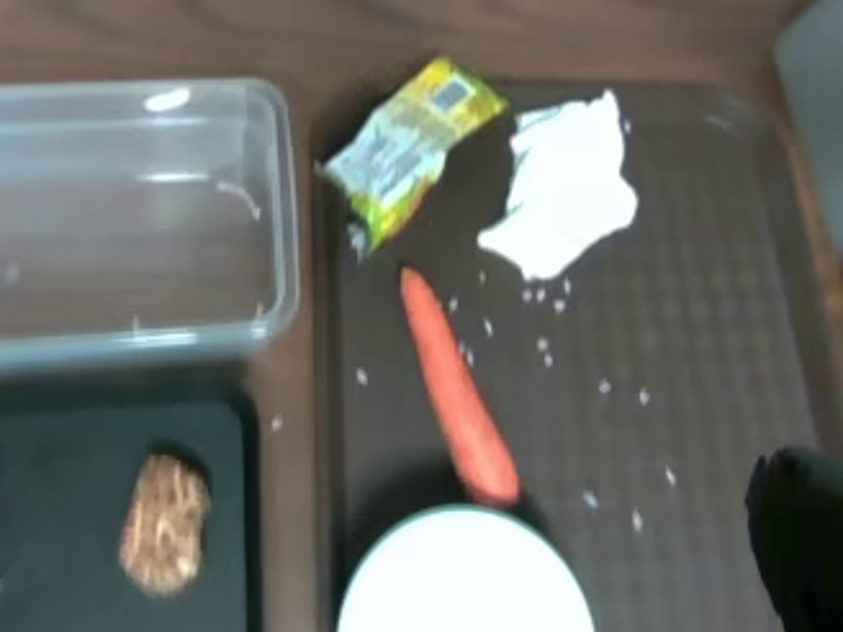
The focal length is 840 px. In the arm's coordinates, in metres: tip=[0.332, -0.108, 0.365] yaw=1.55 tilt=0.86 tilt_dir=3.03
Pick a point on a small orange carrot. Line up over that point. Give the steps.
Small orange carrot: at (481, 453)
Spot straight below the gripper: (278, 541)
Gap right in the image ≈ 0.103 m
Gap up in the image ≈ 0.043 m
Image right, in the arm's axes = (cos(yaw), sin(yaw)) = (cos(1.55), sin(1.55)) = (0.021, 1.000)
Image up, in the arm's axes = (-sin(yaw), cos(yaw)) = (-1.000, 0.021)
Move = gap right × image right + gap up × image up = 0.103 × (0.021, 1.000) + 0.043 × (-1.000, 0.021) = (-0.041, 0.104) m
Target = tip + move = (0.332, -0.108) + (-0.041, 0.104) = (0.291, -0.004) m
Length of the move = √((-0.041)² + 0.104²) = 0.112 m
Lined up to begin with (within 0.02 m)? 0.112 ≥ 0.02, so no
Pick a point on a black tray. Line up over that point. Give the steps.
Black tray: at (39, 445)
Spot straight below the gripper: (278, 541)
Gap right in the image ≈ -0.127 m
Gap up in the image ≈ 0.045 m
Image right, in the arm's axes = (cos(yaw), sin(yaw)) = (cos(1.55), sin(1.55)) = (0.021, 1.000)
Image up, in the arm's axes = (-sin(yaw), cos(yaw)) = (-1.000, 0.021)
Move = gap right × image right + gap up × image up = -0.127 × (0.021, 1.000) + 0.045 × (-1.000, 0.021) = (-0.048, -0.126) m
Target = tip + move = (0.332, -0.108) + (-0.048, -0.126) = (0.284, -0.234) m
Length of the move = √((-0.048)² + (-0.126)²) = 0.135 m
Lined up to begin with (within 0.02 m)? 0.135 ≥ 0.02, so no
